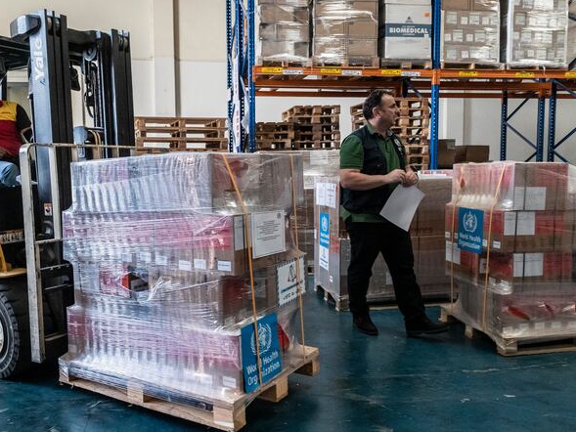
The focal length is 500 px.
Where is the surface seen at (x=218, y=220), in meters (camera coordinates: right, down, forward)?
(-0.36, 0.02, 2.56)

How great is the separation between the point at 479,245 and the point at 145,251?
2764 mm

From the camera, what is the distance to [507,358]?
394 cm

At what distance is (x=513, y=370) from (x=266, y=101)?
8927mm

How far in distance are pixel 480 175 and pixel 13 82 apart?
9.96 meters

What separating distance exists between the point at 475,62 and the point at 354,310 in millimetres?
3773

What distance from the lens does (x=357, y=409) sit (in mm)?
3043

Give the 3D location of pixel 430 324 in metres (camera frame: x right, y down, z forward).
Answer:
(1.22, 0.92, 4.38)

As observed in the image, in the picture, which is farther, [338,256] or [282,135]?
[282,135]

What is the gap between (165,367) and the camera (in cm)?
281

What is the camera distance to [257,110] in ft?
37.7

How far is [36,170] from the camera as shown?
12.2 ft

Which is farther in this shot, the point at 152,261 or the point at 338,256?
the point at 338,256

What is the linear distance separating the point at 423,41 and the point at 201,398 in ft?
17.0

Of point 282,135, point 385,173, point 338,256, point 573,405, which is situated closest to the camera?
point 573,405

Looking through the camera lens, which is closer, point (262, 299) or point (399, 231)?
point (262, 299)

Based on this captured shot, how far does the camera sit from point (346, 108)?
467 inches

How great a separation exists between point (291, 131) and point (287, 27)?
188cm

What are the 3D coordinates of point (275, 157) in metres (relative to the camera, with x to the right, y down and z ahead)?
(-0.08, -0.34, 2.96)

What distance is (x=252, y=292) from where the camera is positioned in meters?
2.70

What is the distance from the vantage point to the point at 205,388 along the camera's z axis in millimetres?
2656

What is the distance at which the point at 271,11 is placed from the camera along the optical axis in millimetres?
5633

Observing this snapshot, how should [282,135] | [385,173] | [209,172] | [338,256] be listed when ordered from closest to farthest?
[209,172]
[385,173]
[338,256]
[282,135]
